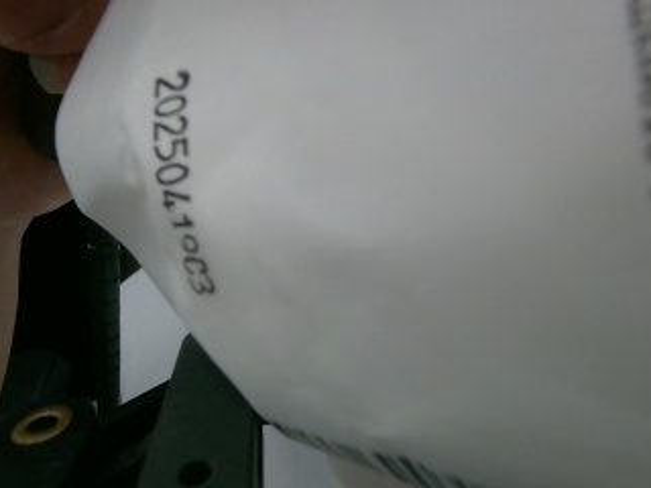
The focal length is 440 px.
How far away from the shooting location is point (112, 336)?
298mm

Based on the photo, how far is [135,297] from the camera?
0.36 m

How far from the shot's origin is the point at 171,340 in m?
0.30

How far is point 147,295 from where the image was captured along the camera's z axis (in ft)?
1.17

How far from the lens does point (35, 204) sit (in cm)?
13.1

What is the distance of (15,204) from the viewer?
0.418ft

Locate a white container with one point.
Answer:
(470,226)

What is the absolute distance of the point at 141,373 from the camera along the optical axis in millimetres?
289

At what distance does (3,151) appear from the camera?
0.390 ft

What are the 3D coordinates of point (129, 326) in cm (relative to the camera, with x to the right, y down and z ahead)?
(-15.0, 6.3, 33.8)
